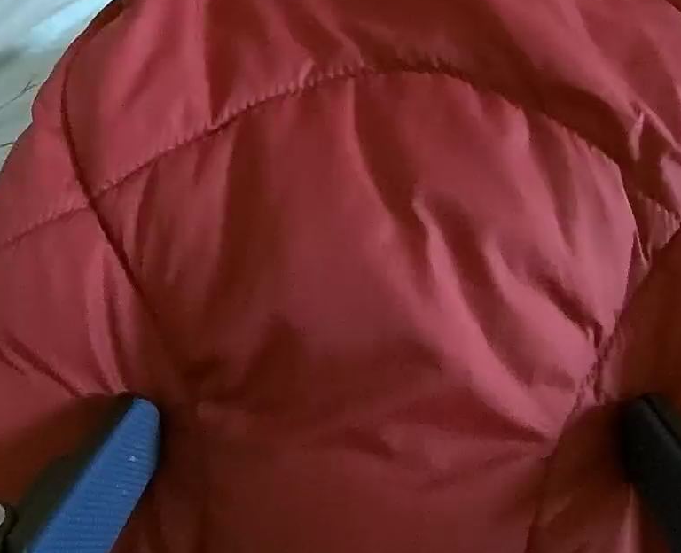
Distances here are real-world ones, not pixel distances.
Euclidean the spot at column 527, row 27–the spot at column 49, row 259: 11.7cm
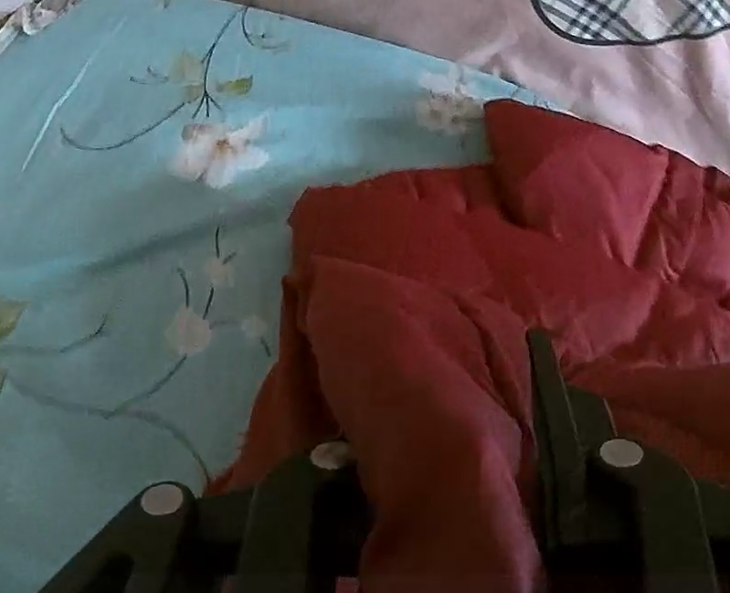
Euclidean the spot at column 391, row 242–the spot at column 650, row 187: 20.3cm
